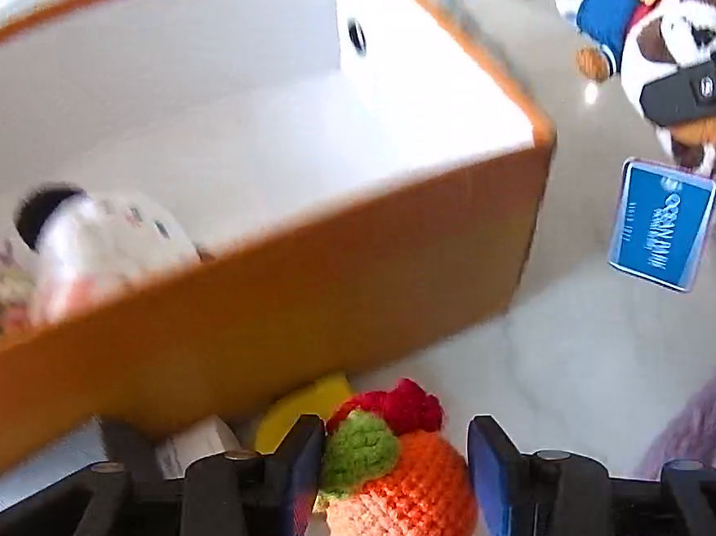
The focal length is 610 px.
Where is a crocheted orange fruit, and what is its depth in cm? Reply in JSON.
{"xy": [400, 502], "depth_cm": 12.8}
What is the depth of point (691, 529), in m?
0.073
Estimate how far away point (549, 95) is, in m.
0.397
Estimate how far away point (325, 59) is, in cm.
39.1
